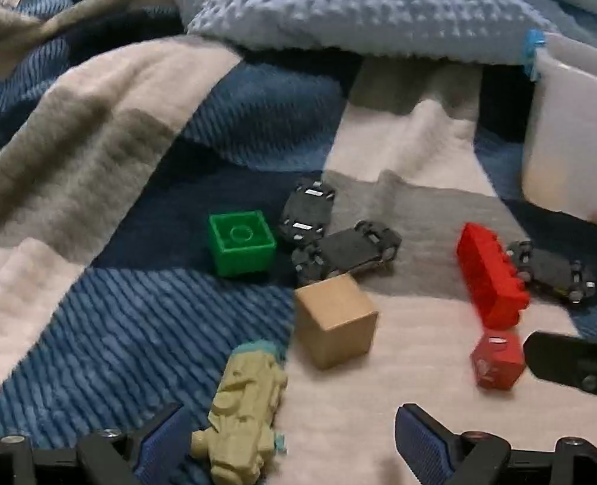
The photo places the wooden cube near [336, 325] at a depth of 7.5 inches.
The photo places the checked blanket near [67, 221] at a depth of 10.6 inches.
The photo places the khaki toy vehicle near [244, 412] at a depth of 6.2 inches.
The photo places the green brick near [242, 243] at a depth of 9.8 inches.
